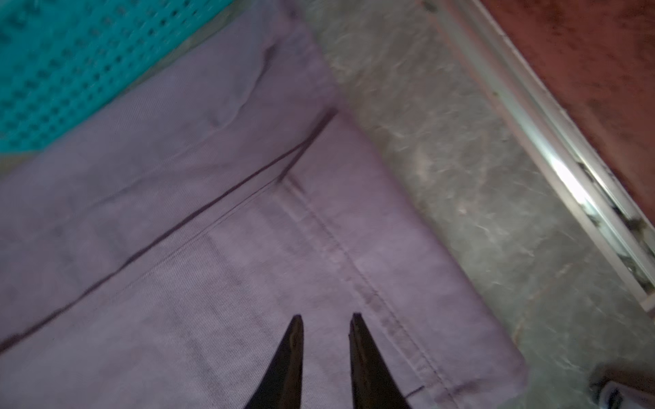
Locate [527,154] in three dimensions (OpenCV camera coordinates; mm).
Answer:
(157, -32, 178)

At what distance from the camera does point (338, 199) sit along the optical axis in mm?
189

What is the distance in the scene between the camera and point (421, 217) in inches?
7.27

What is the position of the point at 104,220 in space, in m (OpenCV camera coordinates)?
(-0.198, 0.019, 0.208)

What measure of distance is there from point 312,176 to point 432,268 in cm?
11.9

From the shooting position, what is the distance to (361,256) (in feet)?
0.618

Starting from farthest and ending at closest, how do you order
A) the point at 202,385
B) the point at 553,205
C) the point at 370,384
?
1. the point at 202,385
2. the point at 553,205
3. the point at 370,384

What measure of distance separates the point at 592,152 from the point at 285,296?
31.1 centimetres

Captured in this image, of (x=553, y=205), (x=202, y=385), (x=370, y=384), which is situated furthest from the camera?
(x=202, y=385)

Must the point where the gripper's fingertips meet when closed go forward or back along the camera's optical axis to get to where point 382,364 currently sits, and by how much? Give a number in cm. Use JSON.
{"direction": "back", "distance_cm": 2.2}

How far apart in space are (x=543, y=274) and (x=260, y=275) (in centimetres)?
22.5

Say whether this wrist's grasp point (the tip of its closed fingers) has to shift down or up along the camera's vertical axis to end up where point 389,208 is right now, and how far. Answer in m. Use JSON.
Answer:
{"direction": "up", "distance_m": 0.043}

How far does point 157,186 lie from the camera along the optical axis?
0.203 meters

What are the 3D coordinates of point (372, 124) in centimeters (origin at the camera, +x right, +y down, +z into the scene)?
(3.9, -5.6, 18.7)

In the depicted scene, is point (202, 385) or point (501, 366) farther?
point (202, 385)

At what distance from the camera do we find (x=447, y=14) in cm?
20.5

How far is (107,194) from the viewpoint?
8.14 inches

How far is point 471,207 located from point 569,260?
0.269 ft

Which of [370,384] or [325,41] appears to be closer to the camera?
[370,384]

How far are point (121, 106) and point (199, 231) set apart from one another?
0.126m

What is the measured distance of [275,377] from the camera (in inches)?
2.53

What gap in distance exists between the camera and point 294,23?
0.190 metres

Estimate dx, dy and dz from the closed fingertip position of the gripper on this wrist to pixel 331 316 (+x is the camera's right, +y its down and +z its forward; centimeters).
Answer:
(0.7, 4.2, 9.8)

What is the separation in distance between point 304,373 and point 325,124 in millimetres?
197

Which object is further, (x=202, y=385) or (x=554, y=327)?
(x=202, y=385)

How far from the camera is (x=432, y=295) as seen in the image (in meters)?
0.185

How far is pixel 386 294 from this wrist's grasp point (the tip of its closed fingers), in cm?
10.9
